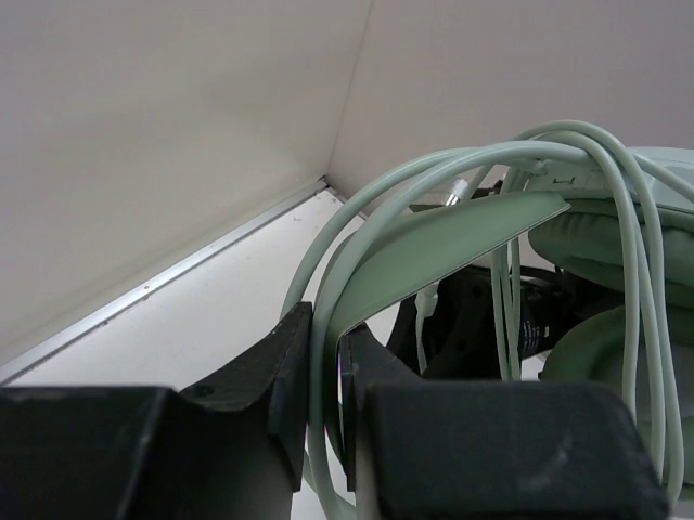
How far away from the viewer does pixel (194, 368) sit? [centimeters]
59.7
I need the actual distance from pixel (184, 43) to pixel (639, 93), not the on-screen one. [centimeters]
53.9
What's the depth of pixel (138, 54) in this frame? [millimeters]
425
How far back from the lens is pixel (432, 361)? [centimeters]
27.4
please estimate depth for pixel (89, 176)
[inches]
18.7
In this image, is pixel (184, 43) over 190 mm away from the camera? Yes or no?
Yes
